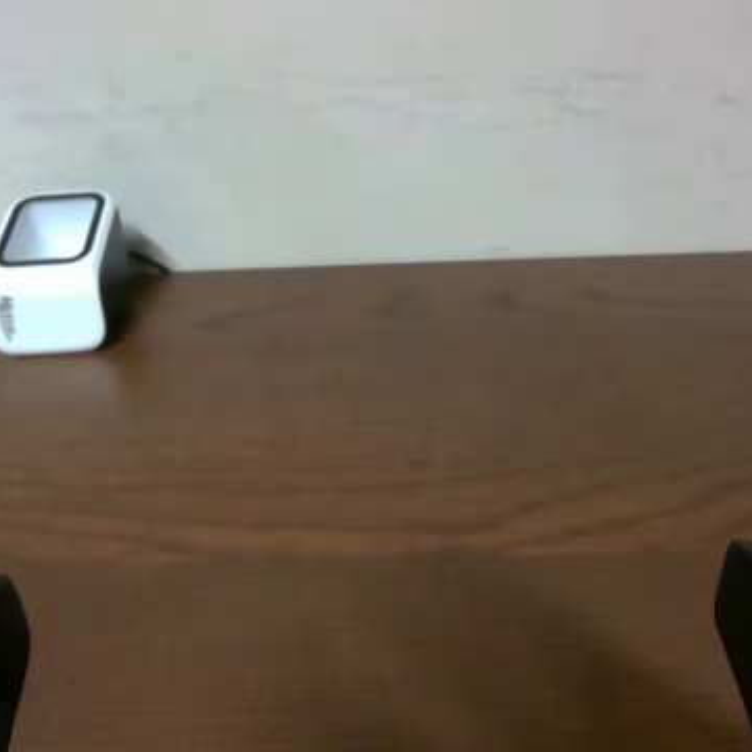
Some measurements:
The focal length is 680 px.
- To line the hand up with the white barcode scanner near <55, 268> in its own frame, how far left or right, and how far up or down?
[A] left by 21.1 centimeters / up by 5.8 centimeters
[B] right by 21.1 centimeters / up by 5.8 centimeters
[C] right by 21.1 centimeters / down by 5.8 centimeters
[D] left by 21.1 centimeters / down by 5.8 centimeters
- D
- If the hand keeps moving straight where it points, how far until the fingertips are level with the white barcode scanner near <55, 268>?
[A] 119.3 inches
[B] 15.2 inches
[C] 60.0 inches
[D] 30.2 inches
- B
